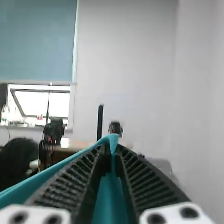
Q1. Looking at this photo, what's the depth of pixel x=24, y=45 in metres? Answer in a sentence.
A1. From the lens, pixel x=24, y=45 is about 2.24 m away.

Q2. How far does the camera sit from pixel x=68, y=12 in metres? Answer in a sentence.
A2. Pixel x=68, y=12 has a depth from the camera of 2.18 m.

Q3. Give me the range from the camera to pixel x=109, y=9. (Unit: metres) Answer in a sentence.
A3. From the viewpoint of this photo, pixel x=109, y=9 is 2.11 m away.

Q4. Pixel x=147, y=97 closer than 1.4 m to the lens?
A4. no

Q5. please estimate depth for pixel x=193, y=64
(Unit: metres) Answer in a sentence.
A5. The distance between the lens and pixel x=193, y=64 is 1.66 m.

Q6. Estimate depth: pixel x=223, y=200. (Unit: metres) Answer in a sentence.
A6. The camera's distance to pixel x=223, y=200 comes out to 1.20 m.

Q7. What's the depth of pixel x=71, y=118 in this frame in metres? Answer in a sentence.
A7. The camera depth at pixel x=71, y=118 is 2.14 m.

